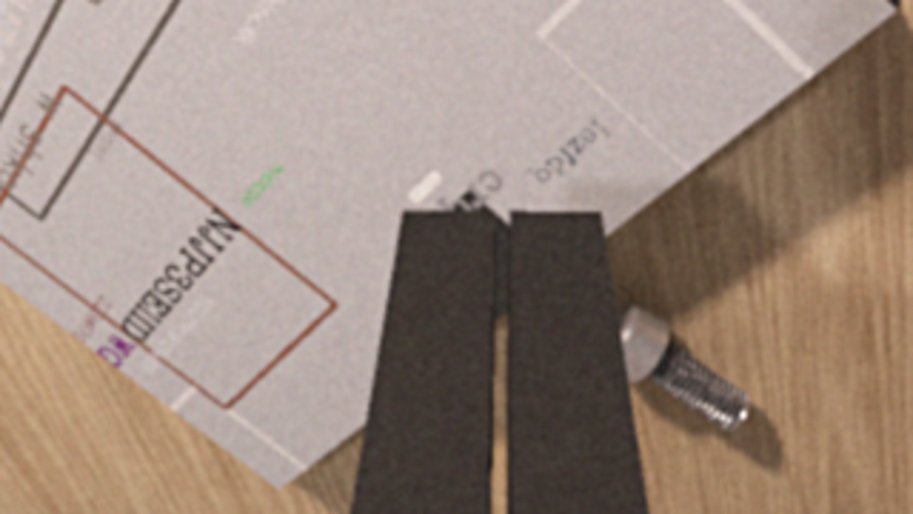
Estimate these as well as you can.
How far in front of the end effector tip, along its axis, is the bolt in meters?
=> Approx. 0.032 metres.
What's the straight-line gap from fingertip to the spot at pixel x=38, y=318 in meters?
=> Approx. 0.153 metres.
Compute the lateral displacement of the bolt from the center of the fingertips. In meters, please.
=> 0.032 metres to the right.
